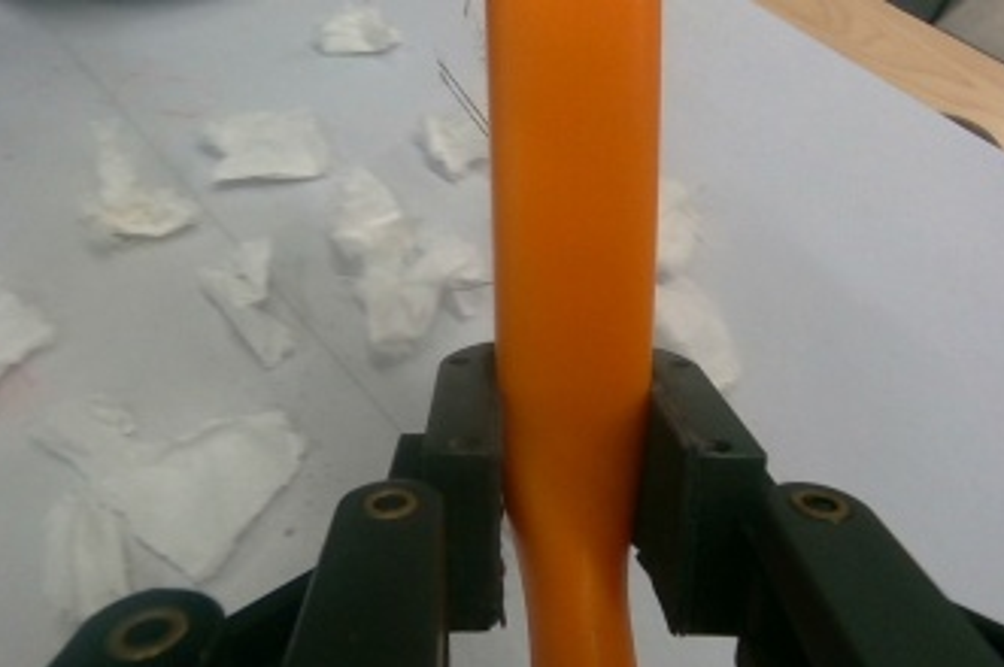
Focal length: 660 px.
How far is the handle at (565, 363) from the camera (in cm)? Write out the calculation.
True span ≈ 2.0 cm
Edges: (498, 363), (650, 363)
Span in pixels = 650 − 498 = 152 px
Depth = focal length × true span ÷ span in pixels = 660 × 2.0 ÷ 152 = 8.7 cm
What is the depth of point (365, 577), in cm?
6.0
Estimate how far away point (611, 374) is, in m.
0.09
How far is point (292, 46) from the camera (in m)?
0.32
